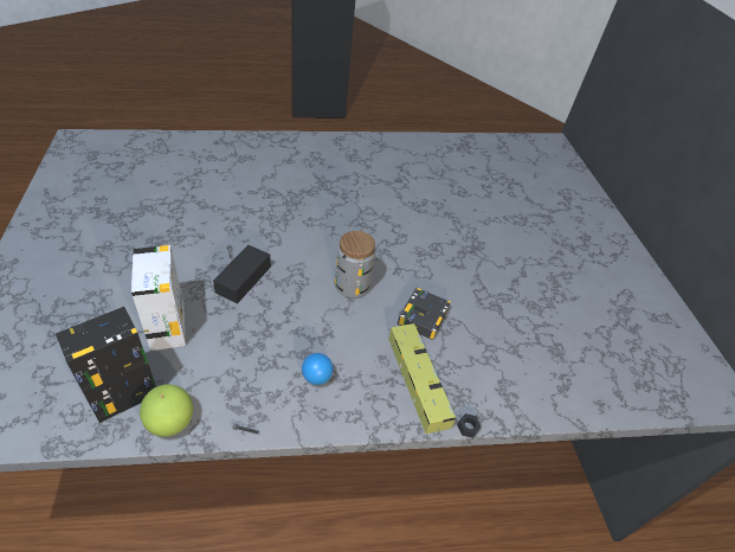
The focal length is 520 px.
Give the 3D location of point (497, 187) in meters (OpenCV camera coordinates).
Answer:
(0.336, -0.230, 1.378)

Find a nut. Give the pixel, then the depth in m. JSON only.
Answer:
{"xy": [472, 422], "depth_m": 0.888}

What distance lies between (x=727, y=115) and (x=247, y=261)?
0.97m

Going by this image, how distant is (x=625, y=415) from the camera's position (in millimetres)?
943

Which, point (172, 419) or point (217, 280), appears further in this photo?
point (217, 280)

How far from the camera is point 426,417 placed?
0.85 metres

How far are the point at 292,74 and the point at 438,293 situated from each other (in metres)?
1.85

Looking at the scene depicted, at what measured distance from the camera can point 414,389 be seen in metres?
0.89

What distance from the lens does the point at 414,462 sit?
149.4 cm

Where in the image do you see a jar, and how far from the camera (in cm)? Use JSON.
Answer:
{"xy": [354, 263], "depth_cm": 98.3}

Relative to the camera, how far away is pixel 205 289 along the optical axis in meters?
1.03

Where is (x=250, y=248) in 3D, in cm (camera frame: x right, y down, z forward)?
(-24.6, -5.8, 107.1)

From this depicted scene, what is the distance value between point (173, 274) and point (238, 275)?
16.2cm

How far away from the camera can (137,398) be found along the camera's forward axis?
0.83m

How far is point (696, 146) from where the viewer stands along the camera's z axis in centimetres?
111.5

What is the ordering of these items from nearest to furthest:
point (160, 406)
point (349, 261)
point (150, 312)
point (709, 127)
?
point (160, 406), point (150, 312), point (349, 261), point (709, 127)

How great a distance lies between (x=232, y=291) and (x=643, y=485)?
1076 millimetres

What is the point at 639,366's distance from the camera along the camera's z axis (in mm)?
1022

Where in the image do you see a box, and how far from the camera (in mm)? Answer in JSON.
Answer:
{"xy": [242, 274], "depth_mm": 1018}
